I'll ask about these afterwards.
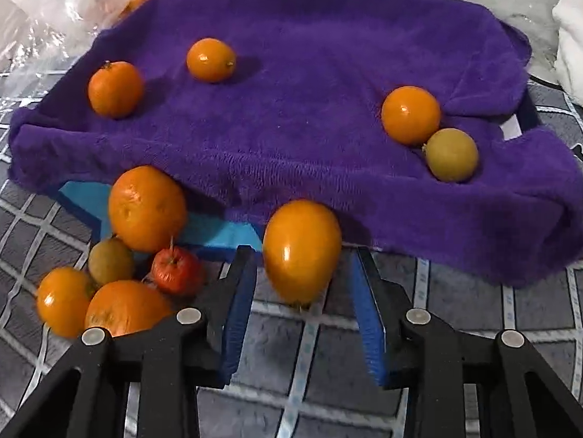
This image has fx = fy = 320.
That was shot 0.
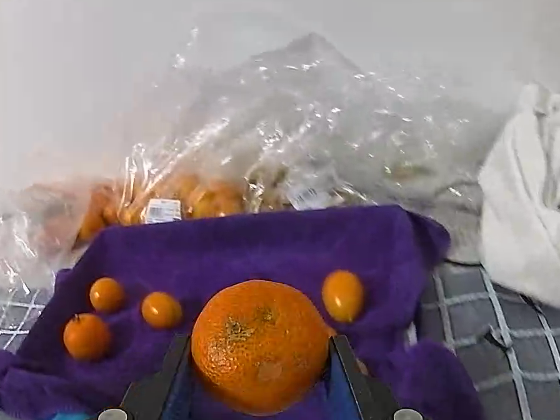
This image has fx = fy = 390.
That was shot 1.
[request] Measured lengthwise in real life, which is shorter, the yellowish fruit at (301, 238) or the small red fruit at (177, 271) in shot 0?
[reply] The small red fruit
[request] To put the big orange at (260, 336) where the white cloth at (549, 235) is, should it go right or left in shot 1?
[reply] Right
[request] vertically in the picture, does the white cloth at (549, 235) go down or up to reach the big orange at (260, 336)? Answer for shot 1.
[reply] Down
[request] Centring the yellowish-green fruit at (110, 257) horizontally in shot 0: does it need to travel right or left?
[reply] Right
